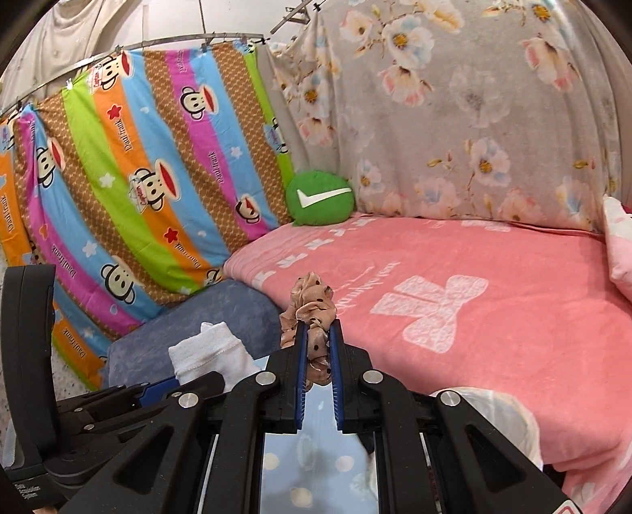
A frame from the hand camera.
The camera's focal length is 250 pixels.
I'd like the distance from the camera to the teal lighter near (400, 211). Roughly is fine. not found
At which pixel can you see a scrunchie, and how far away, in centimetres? (307, 307), 13 cm
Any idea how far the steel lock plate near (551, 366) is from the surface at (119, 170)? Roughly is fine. not in view
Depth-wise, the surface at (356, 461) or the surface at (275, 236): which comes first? the surface at (356, 461)
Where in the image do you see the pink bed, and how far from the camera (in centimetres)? (479, 271), 56 cm
